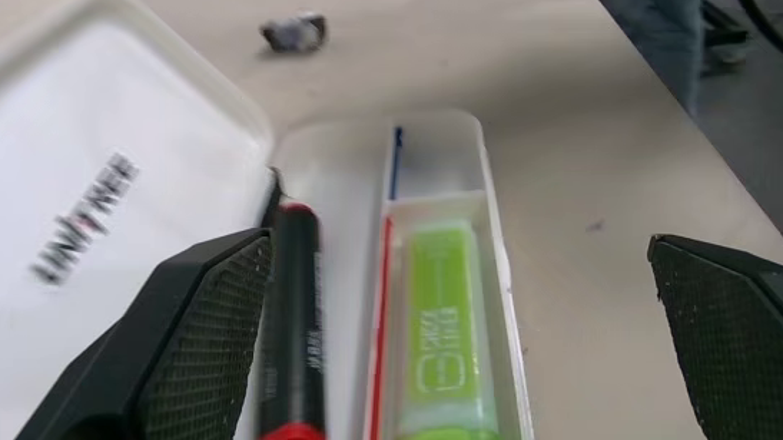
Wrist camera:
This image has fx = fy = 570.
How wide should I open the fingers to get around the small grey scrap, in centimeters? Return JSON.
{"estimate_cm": 2.1}

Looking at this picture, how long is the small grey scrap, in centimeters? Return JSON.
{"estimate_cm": 3.8}

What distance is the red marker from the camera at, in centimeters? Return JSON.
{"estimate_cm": 14.9}

